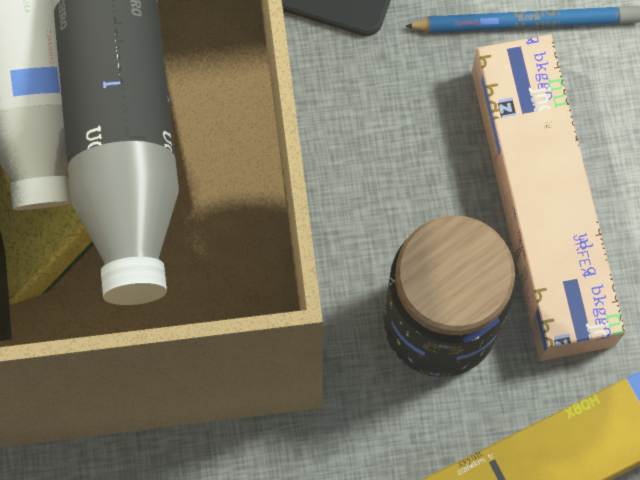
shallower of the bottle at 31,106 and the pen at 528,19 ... the bottle
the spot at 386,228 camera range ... 102.1 cm
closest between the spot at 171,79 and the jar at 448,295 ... the jar at 448,295
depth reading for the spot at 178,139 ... 103.3 cm
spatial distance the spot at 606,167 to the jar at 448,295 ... 19.0 cm
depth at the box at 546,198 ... 98.5 cm
